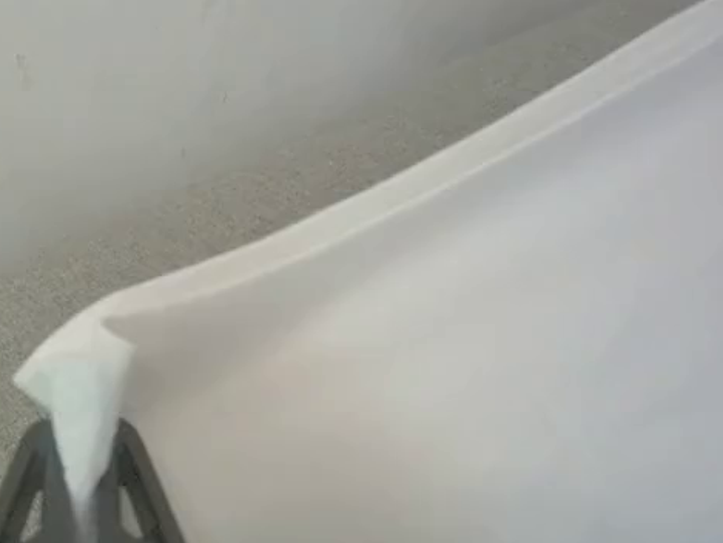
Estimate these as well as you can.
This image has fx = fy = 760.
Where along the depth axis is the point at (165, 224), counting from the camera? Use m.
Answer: 0.310
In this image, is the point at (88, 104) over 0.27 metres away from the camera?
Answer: yes
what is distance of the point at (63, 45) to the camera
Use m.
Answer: 0.353
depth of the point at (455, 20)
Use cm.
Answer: 52.6
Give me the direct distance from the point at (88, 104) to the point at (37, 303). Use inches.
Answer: 6.0
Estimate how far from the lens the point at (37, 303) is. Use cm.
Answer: 26.8
